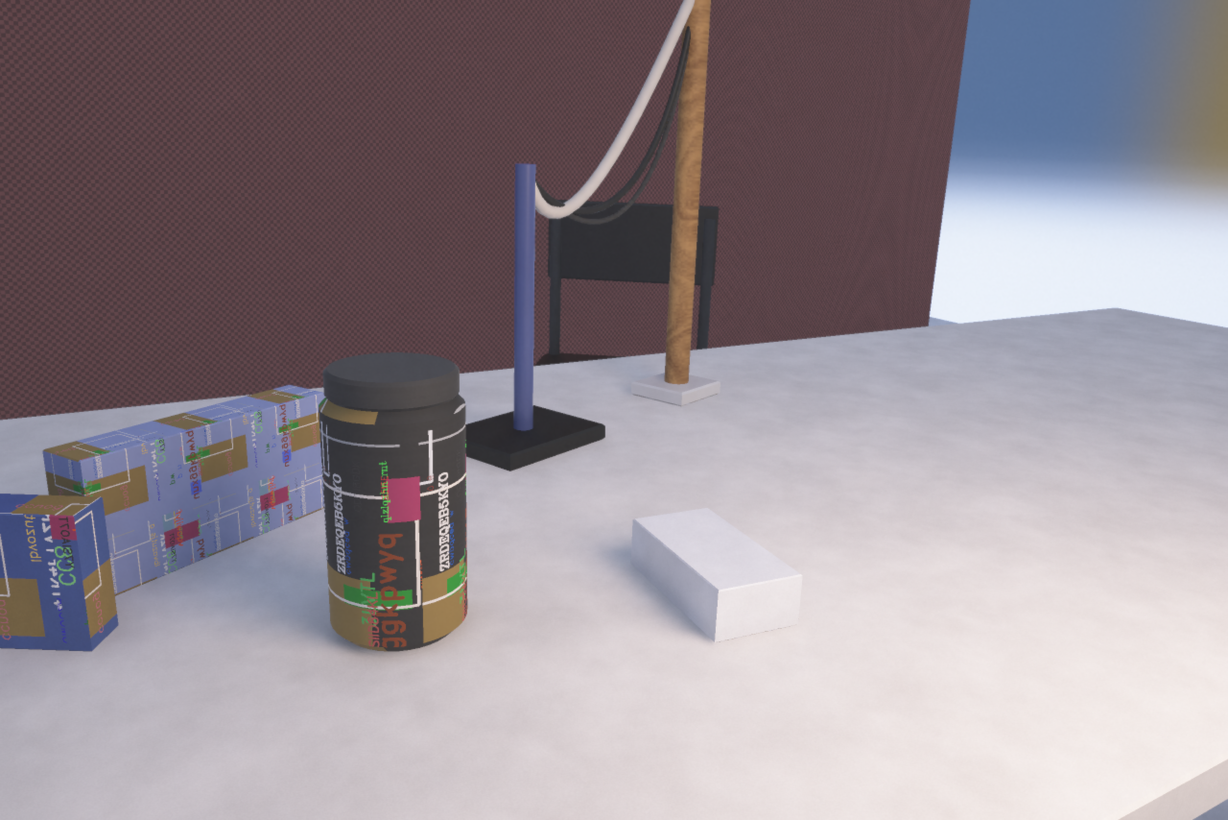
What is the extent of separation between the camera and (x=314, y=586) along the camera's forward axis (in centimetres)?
57.0

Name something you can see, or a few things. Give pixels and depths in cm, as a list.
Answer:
- jar (394, 498): 47.2 cm

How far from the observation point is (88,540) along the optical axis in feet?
1.589

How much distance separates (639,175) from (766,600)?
49.2 cm

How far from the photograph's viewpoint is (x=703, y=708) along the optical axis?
463 millimetres

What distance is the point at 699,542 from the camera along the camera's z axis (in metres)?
0.574

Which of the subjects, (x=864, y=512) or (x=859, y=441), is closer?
(x=864, y=512)

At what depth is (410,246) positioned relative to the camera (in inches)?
126.43

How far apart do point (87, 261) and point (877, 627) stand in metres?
2.673

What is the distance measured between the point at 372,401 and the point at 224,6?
2678 millimetres

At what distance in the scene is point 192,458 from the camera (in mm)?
580

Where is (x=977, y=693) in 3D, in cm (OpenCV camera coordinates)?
(18.6, 14.5, 48.3)

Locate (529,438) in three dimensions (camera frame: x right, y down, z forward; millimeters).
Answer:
(-73, 24, 811)

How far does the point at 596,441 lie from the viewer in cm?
85.5

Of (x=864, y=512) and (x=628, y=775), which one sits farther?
(x=864, y=512)

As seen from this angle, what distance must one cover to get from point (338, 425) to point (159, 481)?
0.168 metres

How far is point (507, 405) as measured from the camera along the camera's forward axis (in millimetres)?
958
